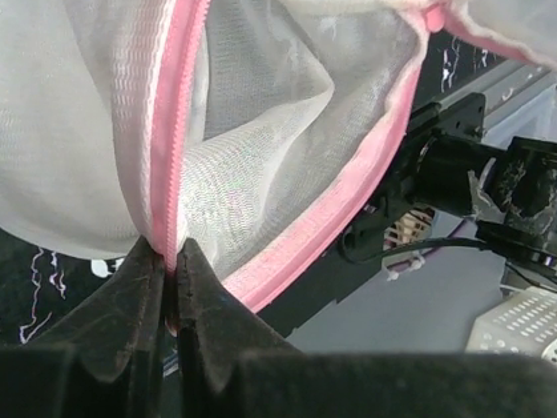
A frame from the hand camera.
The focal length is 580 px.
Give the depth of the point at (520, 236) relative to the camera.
It's 43.0 centimeters away.

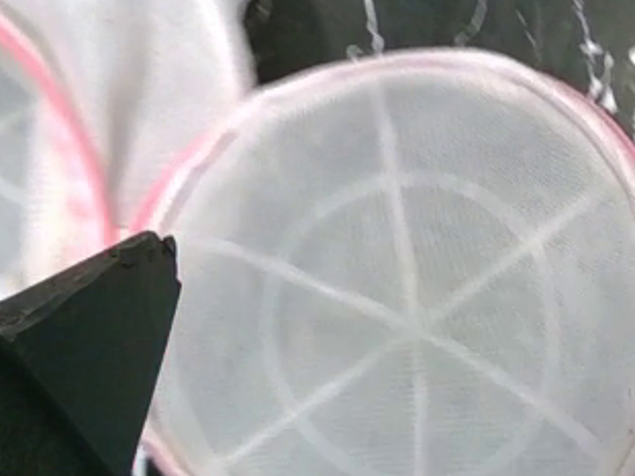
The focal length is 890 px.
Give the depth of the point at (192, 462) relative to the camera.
It's 27.2 centimeters away.

